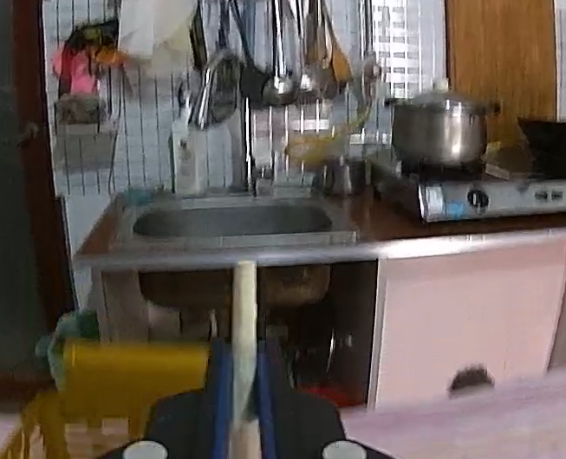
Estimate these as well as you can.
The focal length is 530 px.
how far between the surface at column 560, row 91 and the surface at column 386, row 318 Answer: 3.7 ft
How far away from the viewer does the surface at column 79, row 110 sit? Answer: The depth is 4.3 ft.
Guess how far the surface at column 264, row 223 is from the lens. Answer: Depth: 3.9 ft.
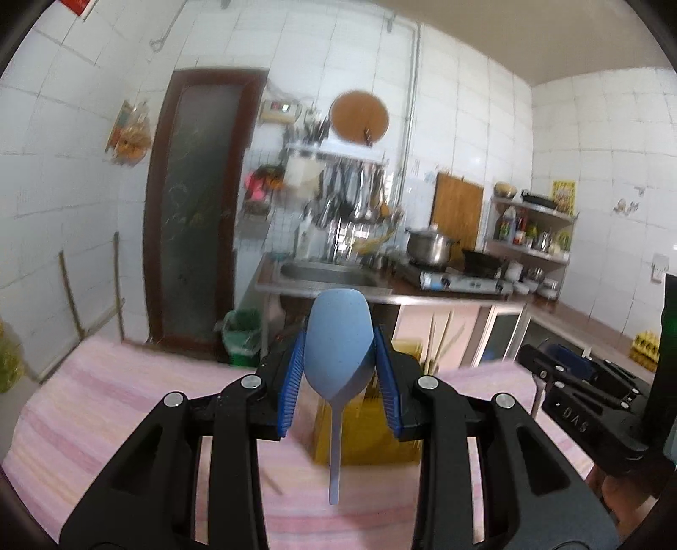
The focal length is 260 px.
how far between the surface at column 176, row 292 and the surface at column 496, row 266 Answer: 6.6 ft
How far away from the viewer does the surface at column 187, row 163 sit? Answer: The depth is 4.2 ft.
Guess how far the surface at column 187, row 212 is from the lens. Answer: Depth: 4.4 ft.
